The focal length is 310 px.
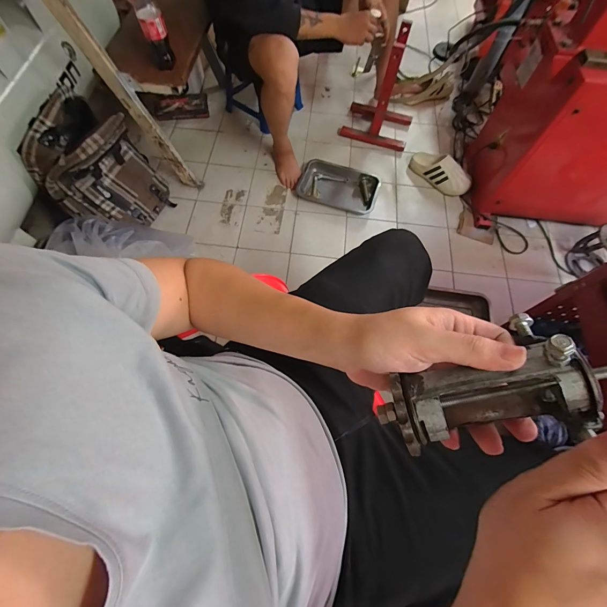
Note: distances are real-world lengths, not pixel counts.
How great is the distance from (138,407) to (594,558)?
0.249 metres

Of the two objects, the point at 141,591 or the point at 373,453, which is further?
the point at 373,453

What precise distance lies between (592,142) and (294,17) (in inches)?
42.86

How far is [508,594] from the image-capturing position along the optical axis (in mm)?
164

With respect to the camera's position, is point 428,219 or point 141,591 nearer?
point 141,591

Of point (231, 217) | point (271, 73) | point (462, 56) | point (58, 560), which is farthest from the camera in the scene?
point (462, 56)

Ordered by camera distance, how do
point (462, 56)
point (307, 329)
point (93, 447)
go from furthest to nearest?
point (462, 56)
point (307, 329)
point (93, 447)

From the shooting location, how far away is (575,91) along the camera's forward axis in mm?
773

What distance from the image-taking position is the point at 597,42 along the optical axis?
75.3 centimetres

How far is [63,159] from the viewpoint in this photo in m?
0.800

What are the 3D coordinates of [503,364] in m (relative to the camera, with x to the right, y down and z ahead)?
(0.118, 0.036, 0.185)

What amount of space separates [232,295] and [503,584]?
280mm

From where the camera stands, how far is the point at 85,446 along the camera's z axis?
6.65 inches

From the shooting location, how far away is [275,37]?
2.647 ft

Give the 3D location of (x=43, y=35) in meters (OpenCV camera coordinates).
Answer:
(-0.743, -0.767, 0.895)

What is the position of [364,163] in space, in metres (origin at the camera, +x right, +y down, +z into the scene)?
(0.255, -0.586, 1.314)

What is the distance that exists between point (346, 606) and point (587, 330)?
732 millimetres

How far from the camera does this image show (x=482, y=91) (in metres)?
1.423

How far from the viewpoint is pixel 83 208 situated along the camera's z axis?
95.5 cm

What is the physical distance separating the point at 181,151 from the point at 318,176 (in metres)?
0.573

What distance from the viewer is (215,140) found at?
1310 mm

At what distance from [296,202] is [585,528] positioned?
1189 millimetres
